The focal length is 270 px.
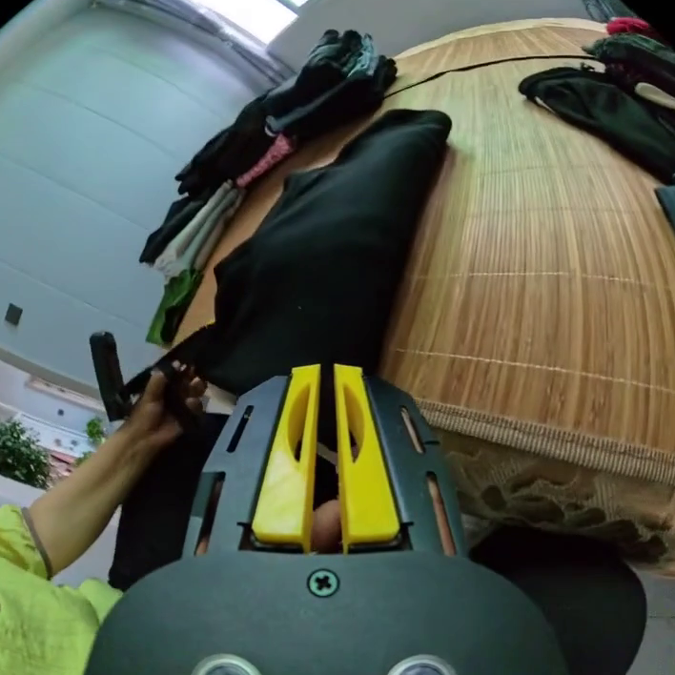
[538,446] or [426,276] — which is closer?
[538,446]

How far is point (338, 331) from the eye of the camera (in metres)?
0.227

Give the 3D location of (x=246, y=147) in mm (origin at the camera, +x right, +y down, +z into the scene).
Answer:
(-314, -694, 803)

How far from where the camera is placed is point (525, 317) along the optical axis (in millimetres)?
161

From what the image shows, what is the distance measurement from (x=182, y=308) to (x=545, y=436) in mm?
937

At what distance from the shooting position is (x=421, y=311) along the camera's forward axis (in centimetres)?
22.3

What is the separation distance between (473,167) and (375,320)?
9.34 inches

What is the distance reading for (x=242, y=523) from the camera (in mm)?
54

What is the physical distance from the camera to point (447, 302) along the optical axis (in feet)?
0.690

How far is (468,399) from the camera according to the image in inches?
6.39

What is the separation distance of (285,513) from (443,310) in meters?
0.195

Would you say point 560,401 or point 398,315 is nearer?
point 560,401

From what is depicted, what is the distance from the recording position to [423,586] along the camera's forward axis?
1.43 inches

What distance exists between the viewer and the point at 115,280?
4.481 ft

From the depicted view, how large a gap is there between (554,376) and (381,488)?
141 millimetres

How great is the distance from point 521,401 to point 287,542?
155mm

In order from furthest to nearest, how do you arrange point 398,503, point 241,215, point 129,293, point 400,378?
point 129,293
point 241,215
point 400,378
point 398,503

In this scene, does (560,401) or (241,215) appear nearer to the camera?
(560,401)

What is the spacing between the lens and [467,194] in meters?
0.253

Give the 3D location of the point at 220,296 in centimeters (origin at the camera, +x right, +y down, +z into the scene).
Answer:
(-16.1, -6.1, 34.9)

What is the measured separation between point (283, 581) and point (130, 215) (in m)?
2.133

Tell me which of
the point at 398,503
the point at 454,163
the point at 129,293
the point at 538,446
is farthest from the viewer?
the point at 129,293

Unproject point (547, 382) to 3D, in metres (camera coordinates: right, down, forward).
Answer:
(0.130, 0.023, 0.133)
